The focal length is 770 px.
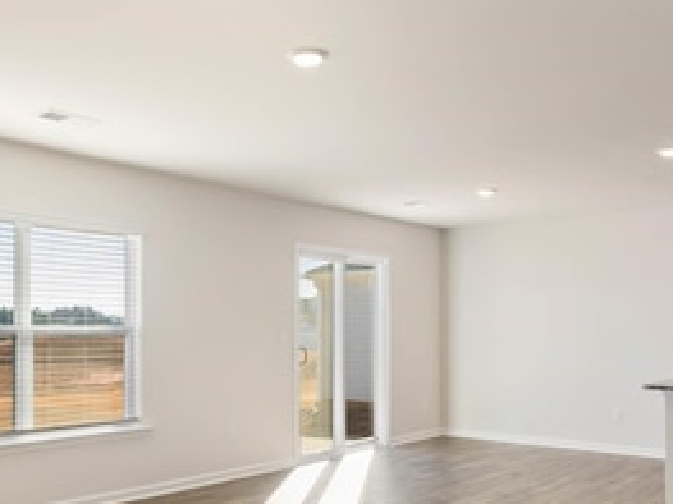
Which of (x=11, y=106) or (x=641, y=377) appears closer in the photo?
(x=11, y=106)

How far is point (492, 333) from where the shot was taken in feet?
29.6

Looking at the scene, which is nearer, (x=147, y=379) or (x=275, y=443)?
(x=147, y=379)

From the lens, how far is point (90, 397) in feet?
17.6

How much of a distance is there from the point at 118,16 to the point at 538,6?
163 cm

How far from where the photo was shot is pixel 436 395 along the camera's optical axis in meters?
9.19

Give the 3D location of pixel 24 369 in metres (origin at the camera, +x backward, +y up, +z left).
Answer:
(-4.96, -0.80, 2.13)

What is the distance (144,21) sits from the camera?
3.13m

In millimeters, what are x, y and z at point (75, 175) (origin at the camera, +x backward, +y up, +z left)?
(-5359, 536, 1867)

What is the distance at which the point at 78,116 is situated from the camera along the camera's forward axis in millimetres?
4394

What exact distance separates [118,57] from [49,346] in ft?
8.07

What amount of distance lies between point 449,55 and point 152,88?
1.47m

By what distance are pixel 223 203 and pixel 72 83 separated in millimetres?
2722

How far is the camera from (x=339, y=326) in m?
7.85

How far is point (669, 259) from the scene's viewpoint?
7989 millimetres

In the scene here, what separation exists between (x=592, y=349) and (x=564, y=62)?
5199mm

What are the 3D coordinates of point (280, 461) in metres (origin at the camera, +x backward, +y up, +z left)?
(-6.78, -1.92, 0.53)

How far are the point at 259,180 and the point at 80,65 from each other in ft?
9.10

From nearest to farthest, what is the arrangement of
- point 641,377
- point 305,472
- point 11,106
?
point 11,106
point 305,472
point 641,377

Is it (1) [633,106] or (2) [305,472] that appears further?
(2) [305,472]

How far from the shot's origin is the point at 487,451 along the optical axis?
26.3ft

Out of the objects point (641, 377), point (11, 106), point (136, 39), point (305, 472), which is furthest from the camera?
point (641, 377)

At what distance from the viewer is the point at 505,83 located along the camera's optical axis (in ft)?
13.3
